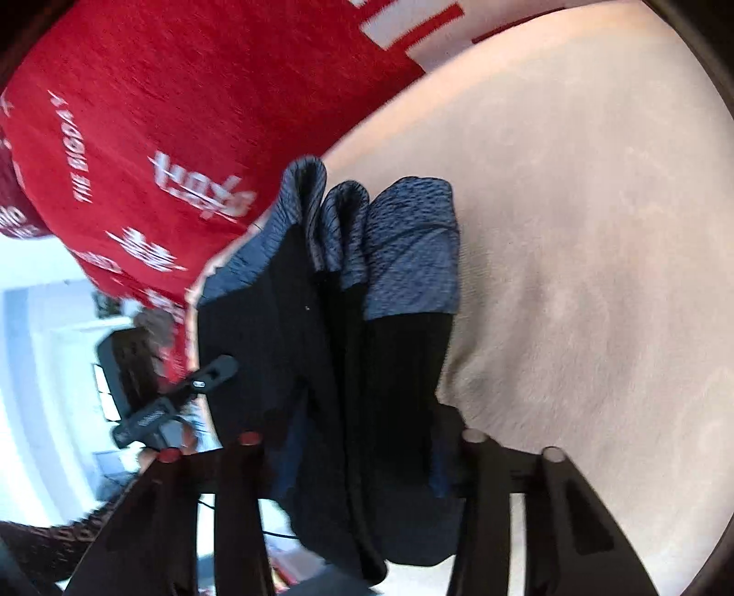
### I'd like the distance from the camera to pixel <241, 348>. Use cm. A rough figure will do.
20 centimeters or so.

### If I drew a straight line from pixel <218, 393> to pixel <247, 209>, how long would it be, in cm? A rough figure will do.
It comes to 21 centimeters.

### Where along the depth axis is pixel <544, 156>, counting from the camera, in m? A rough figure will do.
Its depth is about 0.09 meters.

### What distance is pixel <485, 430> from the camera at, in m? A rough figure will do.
Roughly 0.12 meters from the viewpoint.

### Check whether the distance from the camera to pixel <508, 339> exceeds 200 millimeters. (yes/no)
no

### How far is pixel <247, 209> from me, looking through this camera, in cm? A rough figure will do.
30 centimeters.

